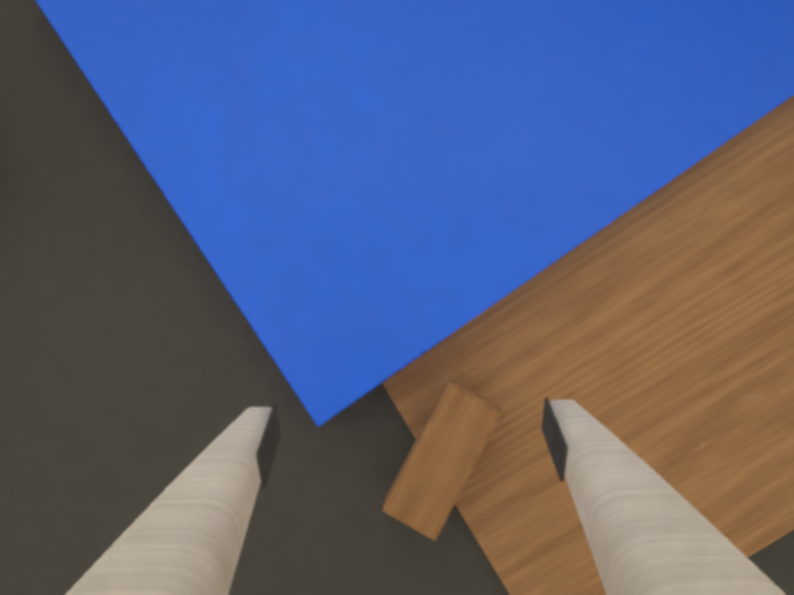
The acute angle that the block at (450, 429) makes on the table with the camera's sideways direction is 62 degrees.
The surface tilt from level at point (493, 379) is 0 degrees.
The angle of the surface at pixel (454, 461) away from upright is 90 degrees.
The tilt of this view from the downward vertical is 6 degrees.
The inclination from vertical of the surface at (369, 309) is 90 degrees.
